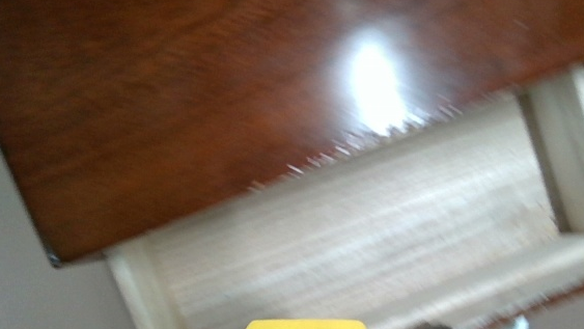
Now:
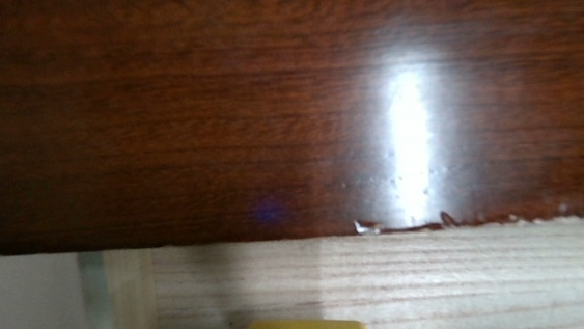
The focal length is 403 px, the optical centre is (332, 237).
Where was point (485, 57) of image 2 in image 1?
[284, 76]
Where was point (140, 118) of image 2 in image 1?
[117, 171]
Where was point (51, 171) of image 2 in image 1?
[82, 213]
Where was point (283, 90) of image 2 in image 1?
[184, 132]
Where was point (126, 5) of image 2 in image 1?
[94, 119]
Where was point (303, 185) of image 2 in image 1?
[210, 177]
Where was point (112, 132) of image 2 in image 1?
[106, 183]
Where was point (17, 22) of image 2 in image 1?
[48, 146]
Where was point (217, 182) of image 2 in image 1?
[165, 190]
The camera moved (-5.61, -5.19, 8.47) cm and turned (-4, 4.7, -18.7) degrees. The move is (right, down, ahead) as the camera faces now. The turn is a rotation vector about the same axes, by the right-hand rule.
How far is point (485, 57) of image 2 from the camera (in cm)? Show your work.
Match in image 1: (284, 76)
Lens distortion: small
Corrected for the turn = (284, 76) rotated by (4, -4.7, 18.7) degrees = (310, 29)
Disparity in x = 310 - 485 = -175 px
Pixels from centre = 310 - 332 = -22 px
Depth = (focal length · move right - pixels from centre · move ahead) / disparity = (403 · (-5.61) - (-22) · 8.47) / (-175) = (-2260.83 - (-186.34)) / (-175) = -2074.49 / (-175) = 11.9 cm
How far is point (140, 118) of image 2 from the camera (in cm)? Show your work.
Match in image 1: (117, 171)
Lens distortion: small
Corrected for the turn = (117, 171) rotated by (4, -4.7, 18.7) degrees = (108, 62)
Disparity in y = 62 - 118 = -56 px
Pixels from centre = 62 - 237 = -175 px
Depth = (focal length · move down - pixels from centre · move ahead) / disparity = (403 · (-5.19) - (-175) · 8.47) / (-56) = (-2091.57 - (-1482.25)) / (-56) = -609.32 / (-56) = 10.9 cm
